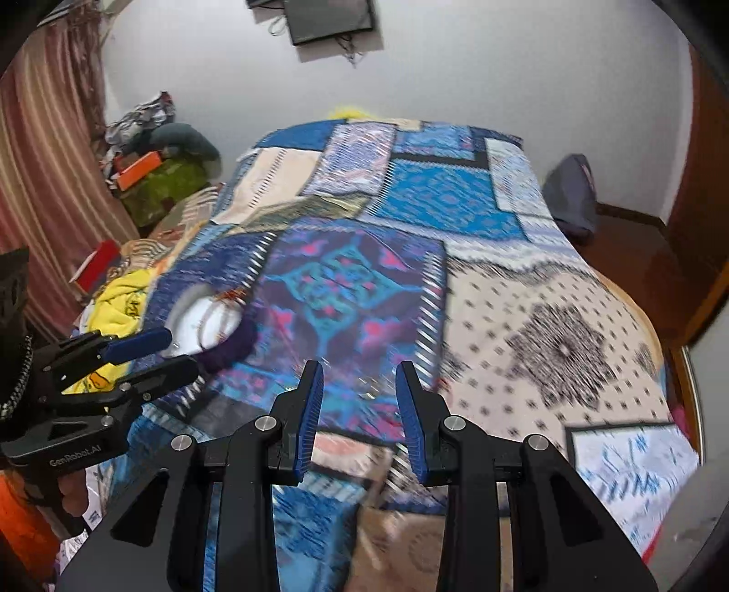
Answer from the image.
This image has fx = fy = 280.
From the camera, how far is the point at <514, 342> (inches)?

roughly 7.9 in

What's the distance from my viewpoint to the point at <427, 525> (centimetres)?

roughly 12.4 cm

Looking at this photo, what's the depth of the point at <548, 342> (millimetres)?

roughly 179 mm

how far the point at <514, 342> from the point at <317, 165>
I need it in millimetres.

roughly 587 mm

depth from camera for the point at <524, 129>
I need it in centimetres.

roughly 101.2 cm

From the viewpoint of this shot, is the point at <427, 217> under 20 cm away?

no

